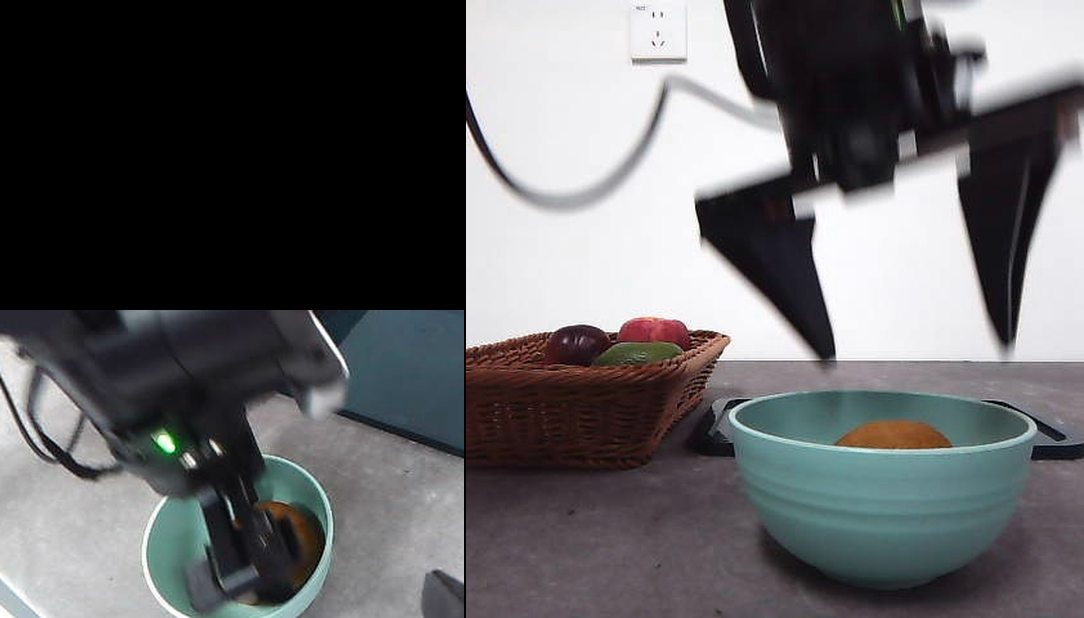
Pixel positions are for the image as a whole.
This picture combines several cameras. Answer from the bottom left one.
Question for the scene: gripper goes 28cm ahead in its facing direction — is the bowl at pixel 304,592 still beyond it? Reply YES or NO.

NO

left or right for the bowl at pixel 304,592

right

